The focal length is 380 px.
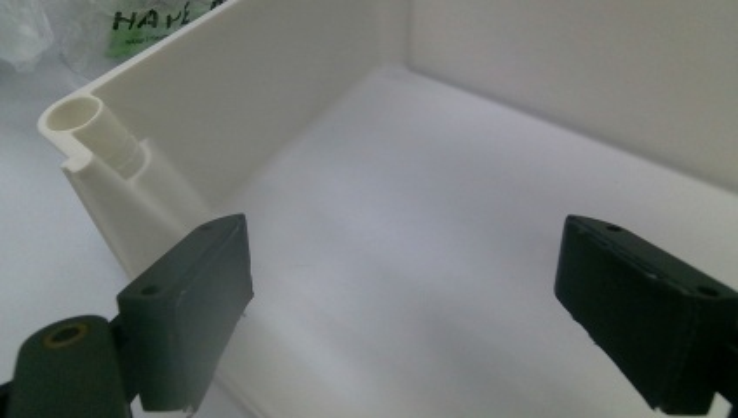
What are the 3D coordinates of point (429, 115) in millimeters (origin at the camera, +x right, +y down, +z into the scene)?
(35, -54, 218)

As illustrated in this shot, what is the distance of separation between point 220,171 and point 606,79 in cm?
19.1

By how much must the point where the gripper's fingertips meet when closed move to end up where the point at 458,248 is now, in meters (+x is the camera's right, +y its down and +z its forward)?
(0.032, 0.011, 0.057)

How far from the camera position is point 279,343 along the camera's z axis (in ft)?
0.497

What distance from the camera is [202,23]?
143 mm

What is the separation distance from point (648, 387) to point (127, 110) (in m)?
0.168

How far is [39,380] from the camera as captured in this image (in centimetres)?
5.1

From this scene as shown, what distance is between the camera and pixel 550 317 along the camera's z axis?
0.149 meters

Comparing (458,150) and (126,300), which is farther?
(458,150)

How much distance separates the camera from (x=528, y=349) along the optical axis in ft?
0.470

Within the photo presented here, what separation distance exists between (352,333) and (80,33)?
306mm

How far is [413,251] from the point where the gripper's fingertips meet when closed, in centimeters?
6.0

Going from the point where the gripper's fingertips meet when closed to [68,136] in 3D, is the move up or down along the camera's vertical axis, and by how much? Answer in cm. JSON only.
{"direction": "up", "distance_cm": 2.8}

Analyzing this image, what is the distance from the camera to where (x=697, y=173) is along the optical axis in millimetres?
179

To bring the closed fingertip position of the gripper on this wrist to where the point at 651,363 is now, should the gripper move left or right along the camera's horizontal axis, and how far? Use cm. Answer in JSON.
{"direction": "right", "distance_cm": 4.4}

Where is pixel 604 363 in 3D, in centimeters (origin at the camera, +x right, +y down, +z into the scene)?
(8.7, 5.7, 13.8)

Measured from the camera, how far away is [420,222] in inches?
7.02

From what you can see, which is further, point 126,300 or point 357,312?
point 357,312

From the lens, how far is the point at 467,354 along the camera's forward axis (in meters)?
0.144

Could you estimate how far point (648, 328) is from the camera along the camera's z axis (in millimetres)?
70

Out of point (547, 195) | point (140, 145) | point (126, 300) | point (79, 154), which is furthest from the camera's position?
point (547, 195)

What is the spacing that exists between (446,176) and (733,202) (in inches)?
5.08

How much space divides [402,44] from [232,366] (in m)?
0.200

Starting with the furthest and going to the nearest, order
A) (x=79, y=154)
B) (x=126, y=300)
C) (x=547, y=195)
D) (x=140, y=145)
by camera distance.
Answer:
(x=547, y=195)
(x=140, y=145)
(x=79, y=154)
(x=126, y=300)

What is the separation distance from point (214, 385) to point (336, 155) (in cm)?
12.2

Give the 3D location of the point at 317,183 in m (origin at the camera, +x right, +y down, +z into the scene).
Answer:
(-0.026, -0.013, 0.196)
